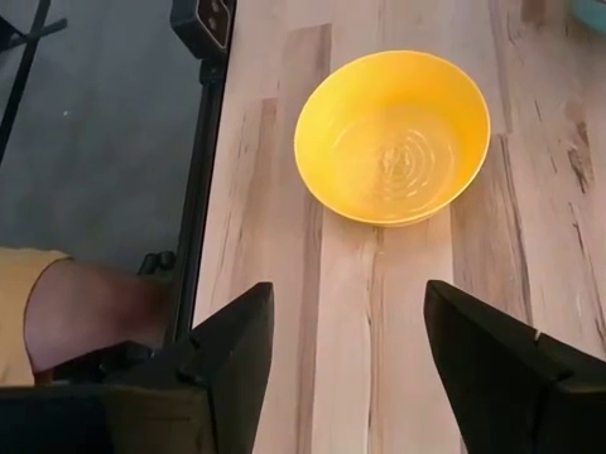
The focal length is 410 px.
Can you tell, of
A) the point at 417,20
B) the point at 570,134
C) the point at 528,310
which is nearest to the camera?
the point at 528,310

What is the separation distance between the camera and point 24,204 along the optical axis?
1.56m

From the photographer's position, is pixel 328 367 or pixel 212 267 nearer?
pixel 328 367

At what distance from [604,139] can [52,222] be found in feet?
5.41

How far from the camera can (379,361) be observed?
25.7cm

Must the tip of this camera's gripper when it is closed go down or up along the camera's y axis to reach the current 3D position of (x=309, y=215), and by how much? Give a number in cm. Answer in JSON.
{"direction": "up", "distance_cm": 2.8}

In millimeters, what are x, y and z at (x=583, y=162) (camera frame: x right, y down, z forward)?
(180, -42, 256)

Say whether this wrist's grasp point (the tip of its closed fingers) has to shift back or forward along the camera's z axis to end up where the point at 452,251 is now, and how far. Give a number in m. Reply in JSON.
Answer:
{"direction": "forward", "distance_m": 0.155}

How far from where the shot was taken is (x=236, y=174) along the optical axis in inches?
13.03

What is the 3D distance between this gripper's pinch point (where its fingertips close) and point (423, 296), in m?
0.17

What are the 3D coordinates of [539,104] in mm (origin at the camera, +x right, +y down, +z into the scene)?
(163, -85, 276)

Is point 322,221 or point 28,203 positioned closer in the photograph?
point 322,221

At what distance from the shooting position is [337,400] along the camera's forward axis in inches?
10.12

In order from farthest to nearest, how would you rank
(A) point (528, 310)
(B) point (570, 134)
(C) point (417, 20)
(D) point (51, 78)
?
(D) point (51, 78) > (C) point (417, 20) > (B) point (570, 134) > (A) point (528, 310)

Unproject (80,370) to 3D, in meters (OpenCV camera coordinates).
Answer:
(-0.605, 0.389, 1.119)

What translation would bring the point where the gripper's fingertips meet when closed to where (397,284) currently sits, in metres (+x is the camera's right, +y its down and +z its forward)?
(0.048, 0.019, 0.159)

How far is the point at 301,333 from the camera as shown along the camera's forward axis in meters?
0.28

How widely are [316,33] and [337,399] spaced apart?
292mm

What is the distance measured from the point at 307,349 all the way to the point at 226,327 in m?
0.20

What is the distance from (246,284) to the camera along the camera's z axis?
0.981 ft

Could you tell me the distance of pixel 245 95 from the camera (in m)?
0.35

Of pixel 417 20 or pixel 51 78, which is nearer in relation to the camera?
pixel 417 20

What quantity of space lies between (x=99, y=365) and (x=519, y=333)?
4.169 feet

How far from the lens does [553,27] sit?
0.951ft

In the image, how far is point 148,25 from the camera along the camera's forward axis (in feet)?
5.47

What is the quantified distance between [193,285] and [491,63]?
0.905 ft

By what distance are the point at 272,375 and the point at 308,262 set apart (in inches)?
3.13
